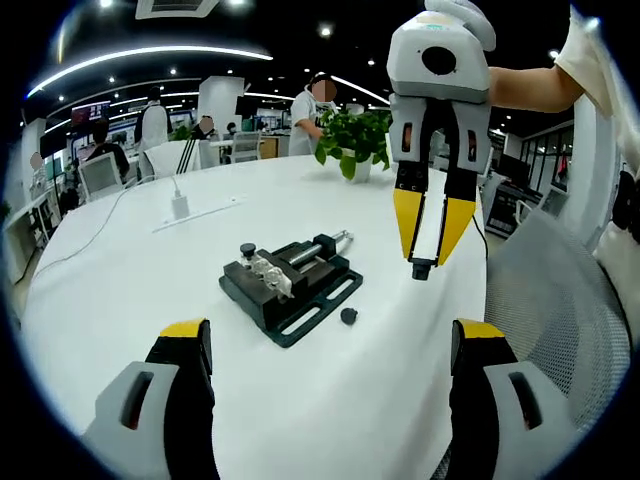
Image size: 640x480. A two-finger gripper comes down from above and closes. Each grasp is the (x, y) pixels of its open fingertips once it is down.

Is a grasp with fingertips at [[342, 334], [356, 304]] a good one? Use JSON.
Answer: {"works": true}

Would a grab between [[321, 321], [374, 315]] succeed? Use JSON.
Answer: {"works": true}

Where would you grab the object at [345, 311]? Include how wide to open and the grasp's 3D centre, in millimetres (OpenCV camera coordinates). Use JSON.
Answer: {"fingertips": [[331, 314], [364, 321]], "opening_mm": 38, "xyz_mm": [23, 96, 223]}

